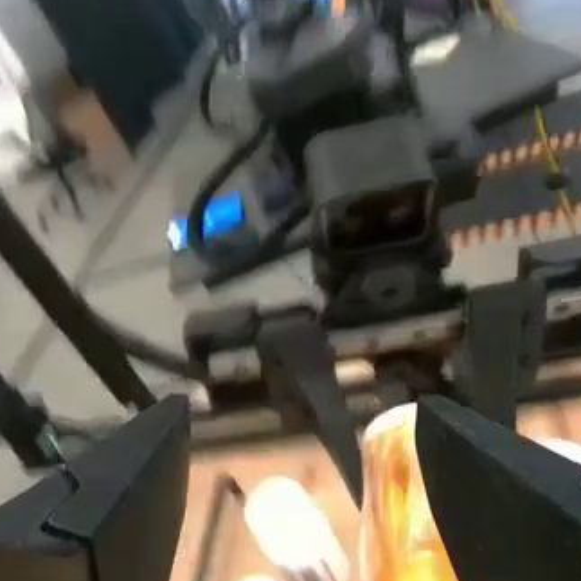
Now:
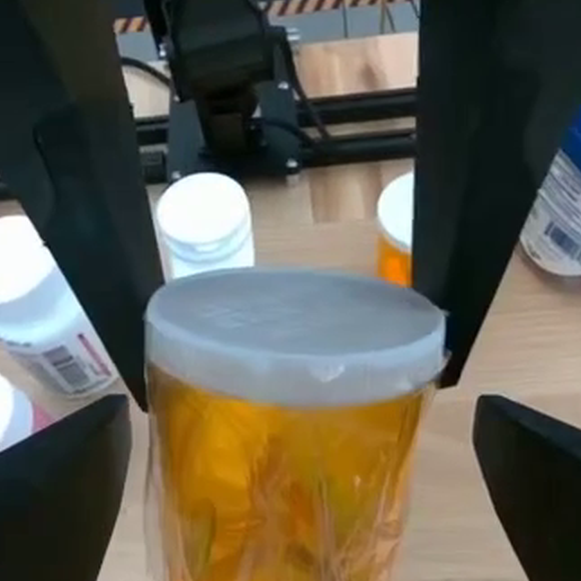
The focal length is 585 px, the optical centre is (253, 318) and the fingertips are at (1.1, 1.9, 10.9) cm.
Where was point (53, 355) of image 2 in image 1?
[308, 576]
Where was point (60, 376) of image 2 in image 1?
out of view
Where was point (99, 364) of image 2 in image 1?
out of view
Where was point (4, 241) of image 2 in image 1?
[279, 500]
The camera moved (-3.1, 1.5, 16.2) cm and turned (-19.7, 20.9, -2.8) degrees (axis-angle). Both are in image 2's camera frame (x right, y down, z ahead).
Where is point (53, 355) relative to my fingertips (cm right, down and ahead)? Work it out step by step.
Match in image 1: (308, 576)
Lens distortion: small, but there's too little parallax to triangulate reliably
Depth ≈ 26.8 cm
Right of the camera = (x − centre x) × depth ÷ focal length = (53 − 253) × 26.8 ÷ 585 = -9.2 cm
Down from the camera = (y − centre y) × depth ÷ focal length = (355 − 318) × 26.8 ÷ 585 = 1.7 cm
Offset = (right, down, depth) − fingertips = (-9.2, 1.7, 26.8) − (1.1, 1.9, 10.9) = (-10.3, -0.2, 15.9) cm
If I closed now, would that point be between the fingertips? no
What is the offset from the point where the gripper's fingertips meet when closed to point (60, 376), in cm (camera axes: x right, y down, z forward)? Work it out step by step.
Match in image 1: out of view, so can't triangulate
Depth ≈ 28.8 cm
Right of the camera = (x − centre x) × depth ÷ focal length = (60 − 253) × 28.8 ÷ 585 = -9.5 cm
Down from the camera = (y − centre y) × depth ÷ focal length = (376 − 318) × 28.8 ÷ 585 = 2.9 cm
Offset = (right, down, depth) − fingertips = (-9.5, 2.9, 28.8) − (1.1, 1.9, 10.9) = (-10.6, 1.0, 17.9) cm
If I closed now, would that point be between the fingertips? no
